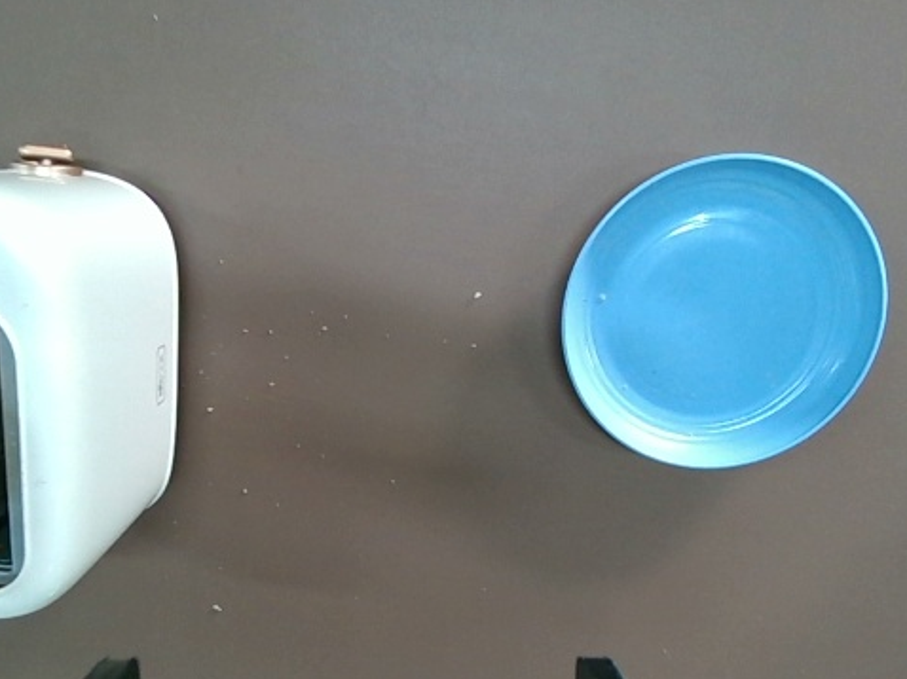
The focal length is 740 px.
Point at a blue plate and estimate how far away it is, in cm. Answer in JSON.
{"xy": [727, 296], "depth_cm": 46.9}
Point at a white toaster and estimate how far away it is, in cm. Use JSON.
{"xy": [27, 274], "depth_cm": 32.4}
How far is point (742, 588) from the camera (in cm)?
53.5
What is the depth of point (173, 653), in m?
0.569
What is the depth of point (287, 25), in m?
0.440
